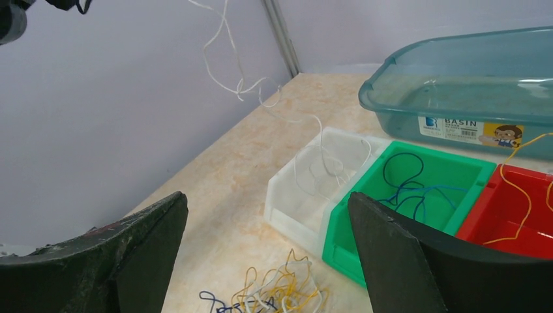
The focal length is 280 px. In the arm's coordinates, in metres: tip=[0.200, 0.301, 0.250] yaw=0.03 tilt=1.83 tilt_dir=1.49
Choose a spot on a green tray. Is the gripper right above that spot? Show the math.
Green tray: at (456, 171)
Where the gripper would land: below the image
Error right in the image ≈ 0.165 m
Error up in the image ≈ 0.145 m
Image right, in the arm's axes = (cos(yaw), sin(yaw)) = (cos(0.03), sin(0.03)) = (1.000, 0.030)
Image up, in the arm's axes = (-sin(yaw), cos(yaw)) = (-0.030, 1.000)
Move = error right · image right + error up · image up = 0.165 · (1.000, 0.030) + 0.145 · (-0.030, 1.000) = (0.161, 0.150) m
Target = tip + move = (0.200, 0.301) + (0.161, 0.150) = (0.361, 0.451) m
Distance to move = √(0.161² + 0.150²) = 0.220 m
Lined up (within 0.02 m)? 0.220 ≥ 0.02, so no
